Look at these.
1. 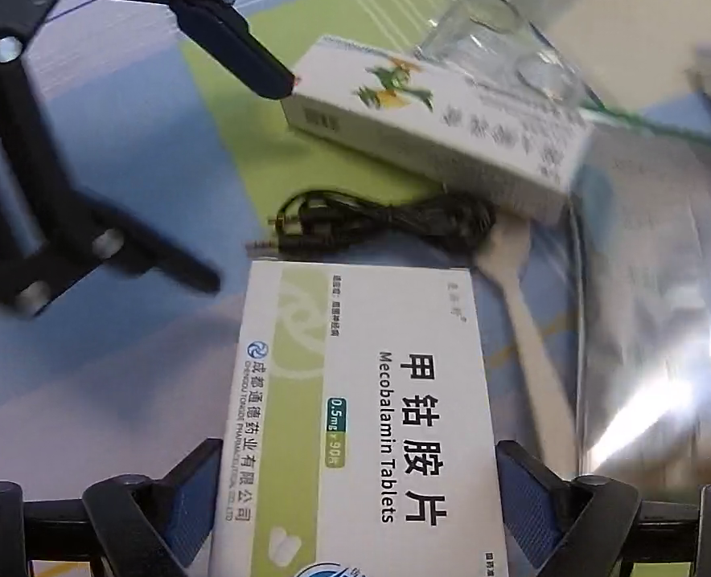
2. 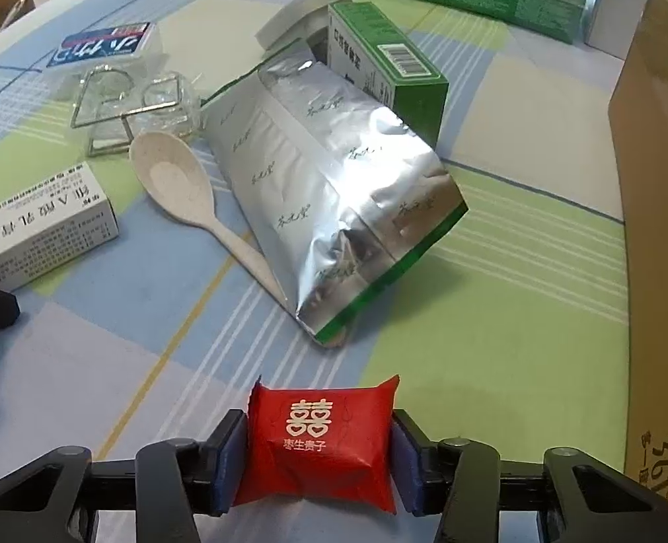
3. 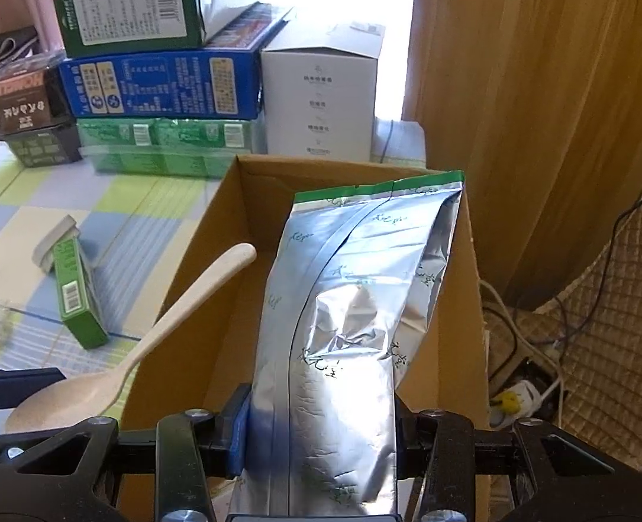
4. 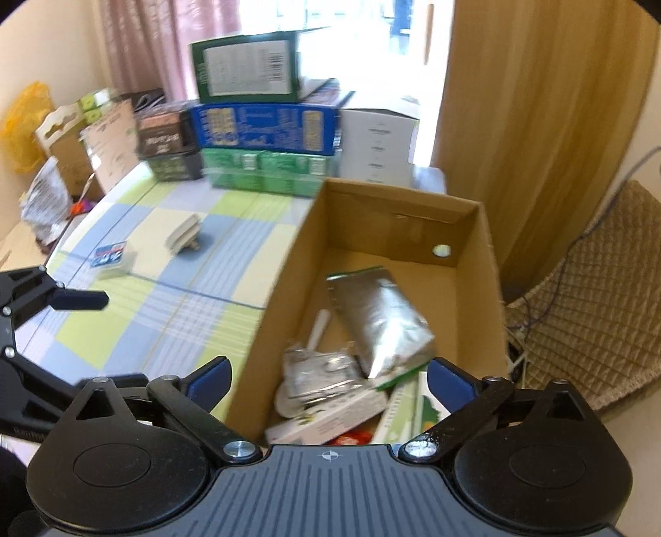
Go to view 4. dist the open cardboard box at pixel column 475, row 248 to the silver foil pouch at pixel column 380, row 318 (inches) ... 6.5
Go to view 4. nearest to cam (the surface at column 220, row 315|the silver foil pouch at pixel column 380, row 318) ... silver foil pouch at pixel column 380, row 318
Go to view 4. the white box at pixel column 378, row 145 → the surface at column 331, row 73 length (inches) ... 9.3
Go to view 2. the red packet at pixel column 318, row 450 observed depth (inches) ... 4.7
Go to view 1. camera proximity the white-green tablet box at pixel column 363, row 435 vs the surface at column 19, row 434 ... white-green tablet box at pixel column 363, row 435
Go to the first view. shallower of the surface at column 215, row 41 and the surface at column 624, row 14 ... surface at column 215, row 41
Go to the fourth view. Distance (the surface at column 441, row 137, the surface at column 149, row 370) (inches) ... 28.9
